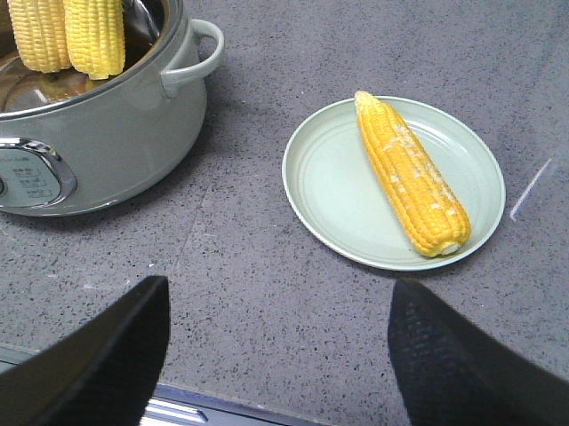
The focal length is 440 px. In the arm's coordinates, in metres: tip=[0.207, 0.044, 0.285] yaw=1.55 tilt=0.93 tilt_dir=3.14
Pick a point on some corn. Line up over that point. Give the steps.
Corn: pixel (433, 217)
Where the gripper would land: (286, 414)
Gap right in the picture ~ 0.113 m
Gap up in the picture ~ 0.132 m
Picture right, in the arm's axes = (cos(yaw), sin(yaw)) = (cos(1.55), sin(1.55)) = (0.021, 1.000)
Picture up, in the arm's axes = (-sin(yaw), cos(yaw)) = (-1.000, 0.021)
Move = gap right * picture right + gap up * picture up = 0.113 * (0.021, 1.000) + 0.132 * (-1.000, 0.021) = (-0.130, 0.116) m
Target = tip + move = (0.207, 0.044) + (-0.130, 0.116) = (0.077, 0.160) m
Distance to move = sqrt((-0.130)**2 + 0.116**2) = 0.174 m
Lined up before moving (within 0.02 m)? 0.174 >= 0.02, so no
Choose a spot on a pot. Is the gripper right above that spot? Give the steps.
Pot: pixel (85, 144)
Where the gripper would land: (286, 414)
Gap right in the picture ~ -0.143 m
Gap up in the picture ~ 0.164 m
Picture right, in the arm's axes = (cos(yaw), sin(yaw)) = (cos(1.55), sin(1.55)) = (0.021, 1.000)
Picture up, in the arm's axes = (-sin(yaw), cos(yaw)) = (-1.000, 0.021)
Move = gap right * picture right + gap up * picture up = -0.143 * (0.021, 1.000) + 0.164 * (-1.000, 0.021) = (-0.167, -0.140) m
Target = tip + move = (0.207, 0.044) + (-0.167, -0.140) = (0.040, -0.096) m
Distance to move = sqrt((-0.167)**2 + (-0.140)**2) = 0.218 m
Lined up (within 0.02 m)? 0.218 >= 0.02, so no
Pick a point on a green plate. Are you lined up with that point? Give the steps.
Green plate: pixel (334, 193)
Where the gripper would land: (286, 414)
Gap right in the picture ~ 0.044 m
Gap up in the picture ~ 0.184 m
Picture right, in the arm's axes = (cos(yaw), sin(yaw)) = (cos(1.55), sin(1.55)) = (0.021, 1.000)
Picture up, in the arm's axes = (-sin(yaw), cos(yaw)) = (-1.000, 0.021)
Move = gap right * picture right + gap up * picture up = 0.044 * (0.021, 1.000) + 0.184 * (-1.000, 0.021) = (-0.183, 0.048) m
Target = tip + move = (0.207, 0.044) + (-0.183, 0.048) = (0.024, 0.092) m
Distance to move = sqrt((-0.183)**2 + 0.048**2) = 0.189 m
Lined up (within 0.02 m)? 0.189 >= 0.02, so no
